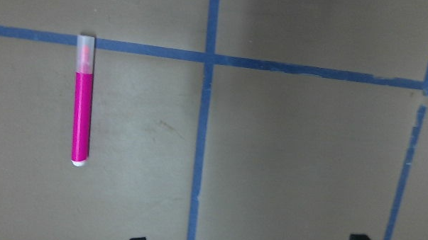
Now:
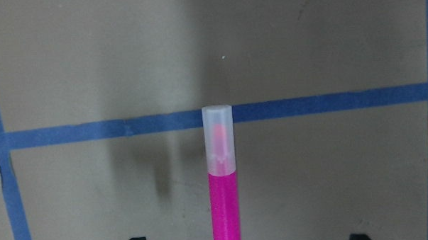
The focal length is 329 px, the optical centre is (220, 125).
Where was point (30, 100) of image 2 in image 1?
out of view
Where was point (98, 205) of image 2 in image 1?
[12, 78]
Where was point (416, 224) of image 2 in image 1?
[191, 131]
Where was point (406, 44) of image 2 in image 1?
[197, 30]
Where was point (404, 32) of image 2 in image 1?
[197, 23]
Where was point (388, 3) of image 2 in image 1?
[190, 6]
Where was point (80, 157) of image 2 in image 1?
[6, 47]
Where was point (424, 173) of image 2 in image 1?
[198, 103]
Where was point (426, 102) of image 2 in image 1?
[204, 64]
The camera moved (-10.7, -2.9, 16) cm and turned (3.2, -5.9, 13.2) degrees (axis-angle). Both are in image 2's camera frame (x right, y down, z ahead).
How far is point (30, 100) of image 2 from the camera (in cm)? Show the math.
Match in image 1: out of view, so can't triangulate
Depth ≈ 17.6 cm
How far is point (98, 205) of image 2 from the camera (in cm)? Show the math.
Match in image 1: (12, 78)
Lens distortion: small
Corrected for the turn = (12, 78) rotated by (-3.2, 5.9, -13.2) degrees = (54, 141)
Parallax in y = 141 − 205 = -64 px
Pixels from centre = 141 − 125 = 16 px
Depth = (focal length × move down − pixels from centre × move ahead) / parallax = (329 × (-2.9) − 16 × 16) / (-64) = (-954.1 − 256) / (-64) = -1210.1 / (-64) = 18.9 cm
